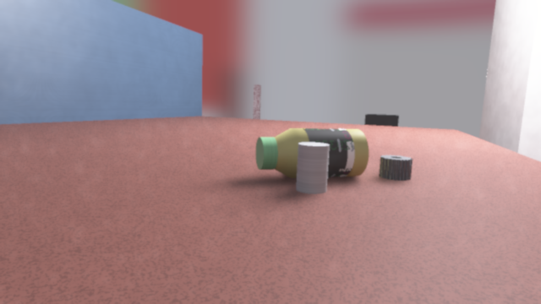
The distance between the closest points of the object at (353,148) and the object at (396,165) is 23 mm.
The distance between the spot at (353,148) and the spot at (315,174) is 66 mm.
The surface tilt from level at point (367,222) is 0°.
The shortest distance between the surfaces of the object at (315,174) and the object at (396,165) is 83 mm.
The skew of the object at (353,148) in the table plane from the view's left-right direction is 16°.
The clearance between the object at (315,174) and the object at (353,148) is 10 mm.
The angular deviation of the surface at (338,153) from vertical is 8°.
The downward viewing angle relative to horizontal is 8°.
